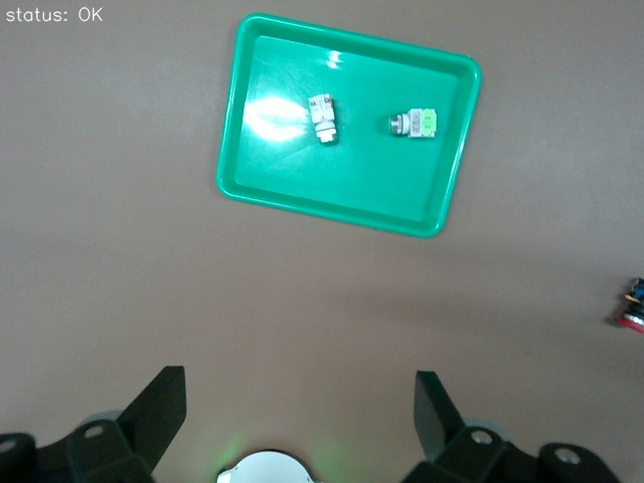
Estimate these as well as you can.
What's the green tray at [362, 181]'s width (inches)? 13.2
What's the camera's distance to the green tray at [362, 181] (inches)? 22.8
